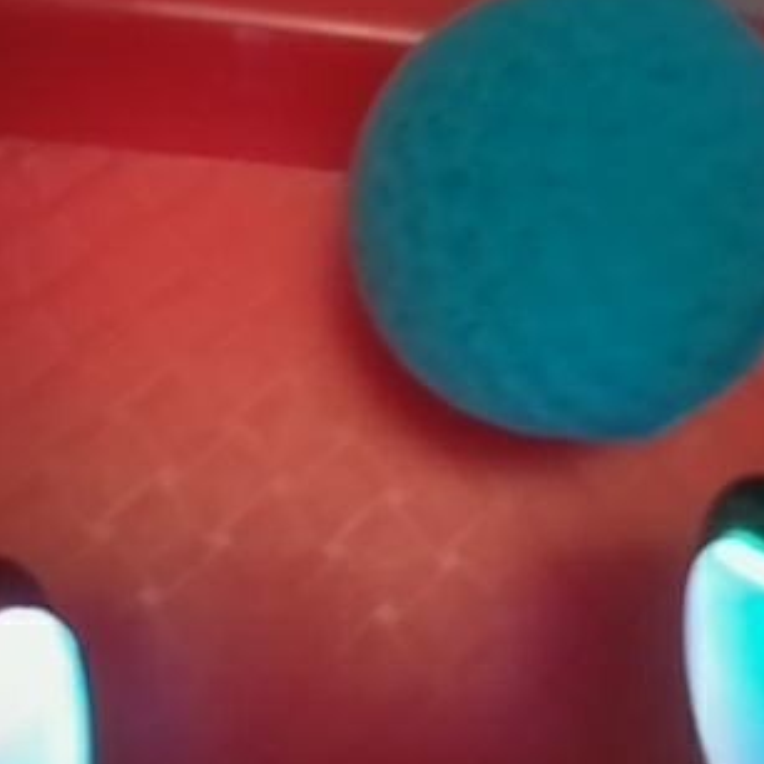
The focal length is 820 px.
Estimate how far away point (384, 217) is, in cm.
6.5
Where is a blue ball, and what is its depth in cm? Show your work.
Location: (588, 202)
Edge pixels: (452, 23), (720, 391)
Apparent span = √((720 − 452)² + (391 − 23)²) = 455 px
Physical span ≈ 3.5 cm
Distance = focal length × physical span ÷ apparent span = 820 × 3.5 ÷ 455 = 6.3 cm
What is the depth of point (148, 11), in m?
0.079
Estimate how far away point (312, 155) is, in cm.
9.2
